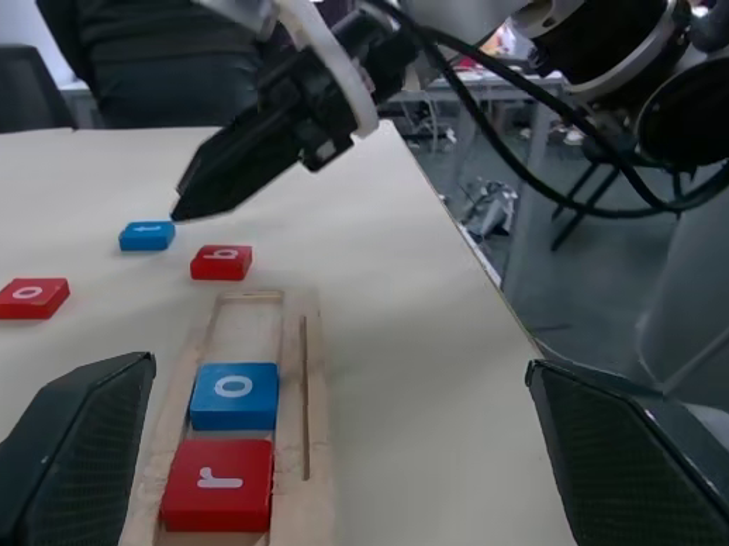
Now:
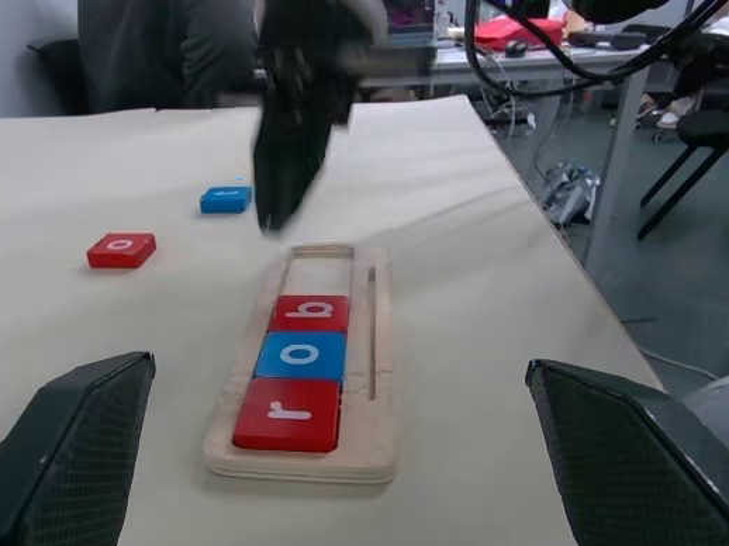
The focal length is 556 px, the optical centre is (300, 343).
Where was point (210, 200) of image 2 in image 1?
[130, 237]
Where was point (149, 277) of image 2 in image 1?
[61, 330]
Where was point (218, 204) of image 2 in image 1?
[139, 241]
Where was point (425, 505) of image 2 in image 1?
out of view
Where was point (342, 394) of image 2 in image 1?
[275, 471]
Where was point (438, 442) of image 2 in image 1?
[377, 525]
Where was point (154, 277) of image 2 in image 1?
[65, 330]
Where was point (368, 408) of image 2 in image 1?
[302, 491]
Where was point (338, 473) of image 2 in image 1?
out of view
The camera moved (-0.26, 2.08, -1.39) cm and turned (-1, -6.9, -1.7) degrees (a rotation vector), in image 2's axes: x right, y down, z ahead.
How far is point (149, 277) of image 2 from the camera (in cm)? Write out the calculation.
Match in image 1: (61, 330)
Lens distortion: small
With the camera's turn undone = (61, 330) rotated by (1, 6.9, 1.7) degrees = (137, 315)
Parallax in y = 315 - 277 = 38 px
Pixels from centre = 315 - 343 = -28 px
Depth = (focal length * move down - pixels from centre * move ahead) / parallax = (556 * 2.08 - (-28) * (-1.39)) / 38 = (1156.48 - 38.92) / 38 = 1117.56 / 38 = 29.4 cm
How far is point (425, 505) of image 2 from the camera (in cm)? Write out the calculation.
Match in image 1: out of view, so can't triangulate
Depth: about 15.5 cm
